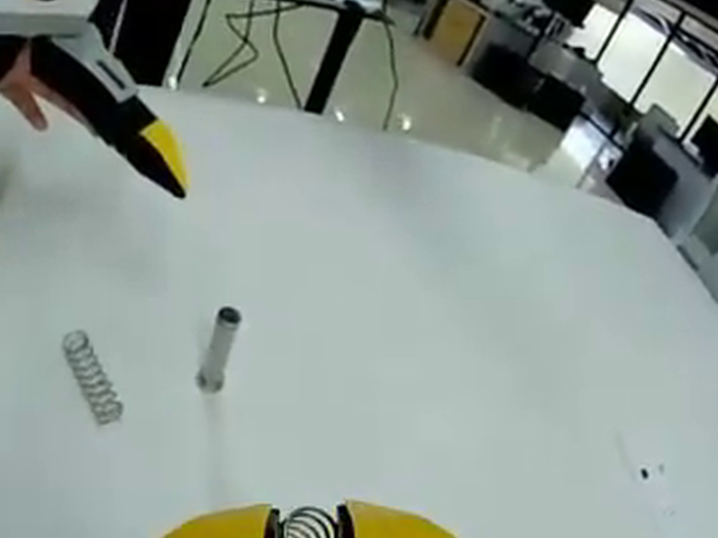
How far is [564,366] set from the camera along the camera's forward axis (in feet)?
1.328

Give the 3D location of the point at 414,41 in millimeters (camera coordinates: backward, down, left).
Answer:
(-4699, -2400, -647)

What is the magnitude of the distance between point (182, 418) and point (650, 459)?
1.315ft

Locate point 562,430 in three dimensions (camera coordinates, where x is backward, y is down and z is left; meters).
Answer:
(-0.343, 0.123, -0.164)

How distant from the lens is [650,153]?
3.983 m

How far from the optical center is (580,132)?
4.834 meters

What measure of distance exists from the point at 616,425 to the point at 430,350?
0.202m

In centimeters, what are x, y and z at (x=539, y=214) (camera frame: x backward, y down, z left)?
(-63.7, -7.8, -25.3)

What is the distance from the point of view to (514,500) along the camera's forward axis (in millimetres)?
276

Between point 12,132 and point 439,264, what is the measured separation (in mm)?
416

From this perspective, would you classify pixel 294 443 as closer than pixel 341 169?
Yes

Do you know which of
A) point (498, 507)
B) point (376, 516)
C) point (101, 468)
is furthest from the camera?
point (498, 507)

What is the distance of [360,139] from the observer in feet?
1.889

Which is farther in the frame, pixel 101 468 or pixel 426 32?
pixel 426 32

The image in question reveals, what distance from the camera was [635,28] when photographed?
4.471 m

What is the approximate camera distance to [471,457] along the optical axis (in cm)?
28.8

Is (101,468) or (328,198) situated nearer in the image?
(101,468)

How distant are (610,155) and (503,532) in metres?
5.142

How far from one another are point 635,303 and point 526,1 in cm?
517.0

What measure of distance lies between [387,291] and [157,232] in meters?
0.180

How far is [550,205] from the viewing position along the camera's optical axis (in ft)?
2.244

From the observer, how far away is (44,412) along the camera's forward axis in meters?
0.197

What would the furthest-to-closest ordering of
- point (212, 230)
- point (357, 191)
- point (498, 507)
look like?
point (357, 191) > point (212, 230) > point (498, 507)
